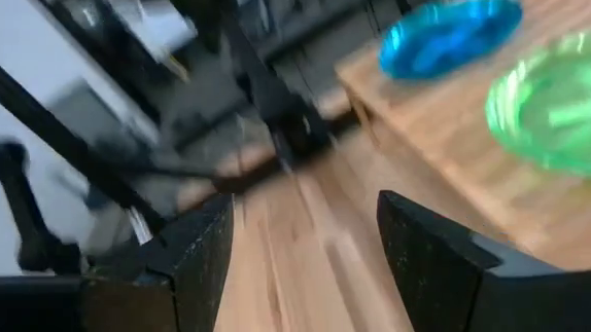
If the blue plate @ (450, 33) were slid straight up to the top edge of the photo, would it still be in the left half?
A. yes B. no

B

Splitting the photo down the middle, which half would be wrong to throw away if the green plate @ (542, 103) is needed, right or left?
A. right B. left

A

